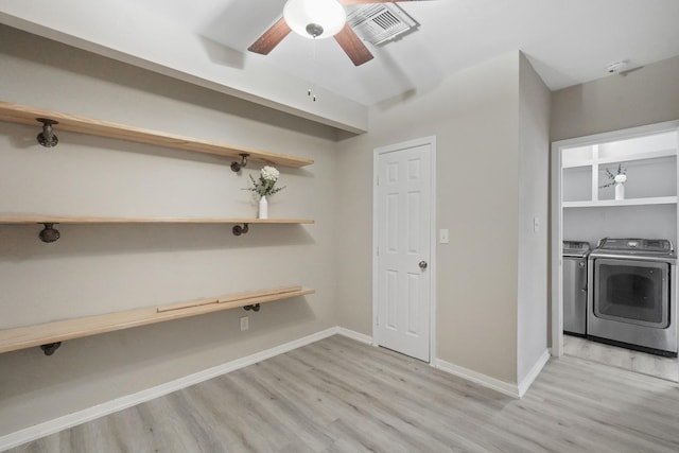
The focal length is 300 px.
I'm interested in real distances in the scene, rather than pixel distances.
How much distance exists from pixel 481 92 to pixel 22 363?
3.75 metres

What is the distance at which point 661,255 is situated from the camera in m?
3.21

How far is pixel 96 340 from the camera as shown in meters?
2.10

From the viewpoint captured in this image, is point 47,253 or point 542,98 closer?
point 47,253

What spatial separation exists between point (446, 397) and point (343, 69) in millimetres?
2839

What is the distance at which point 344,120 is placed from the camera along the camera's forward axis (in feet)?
10.5

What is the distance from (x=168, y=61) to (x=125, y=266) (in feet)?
4.89

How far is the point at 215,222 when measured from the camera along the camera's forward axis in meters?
2.48

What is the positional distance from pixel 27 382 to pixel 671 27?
15.7 feet

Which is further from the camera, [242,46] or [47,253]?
[242,46]

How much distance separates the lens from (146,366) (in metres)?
2.33

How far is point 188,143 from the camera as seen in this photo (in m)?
2.37

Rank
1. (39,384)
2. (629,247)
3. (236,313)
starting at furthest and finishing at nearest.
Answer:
1. (629,247)
2. (236,313)
3. (39,384)

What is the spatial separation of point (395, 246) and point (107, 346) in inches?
99.8

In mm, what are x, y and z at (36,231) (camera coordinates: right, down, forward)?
(-1909, 33, 1921)

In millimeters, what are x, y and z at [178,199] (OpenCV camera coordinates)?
(-1316, -217, 2494)

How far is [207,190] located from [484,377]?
282cm

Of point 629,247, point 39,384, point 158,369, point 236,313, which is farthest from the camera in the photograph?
point 629,247

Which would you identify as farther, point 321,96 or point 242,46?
point 321,96

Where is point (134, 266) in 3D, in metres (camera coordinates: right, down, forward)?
(-1.54, 0.30, 2.28)

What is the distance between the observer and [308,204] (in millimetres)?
3457

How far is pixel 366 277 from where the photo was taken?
11.4ft

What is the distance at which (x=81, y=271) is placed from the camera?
6.80 feet
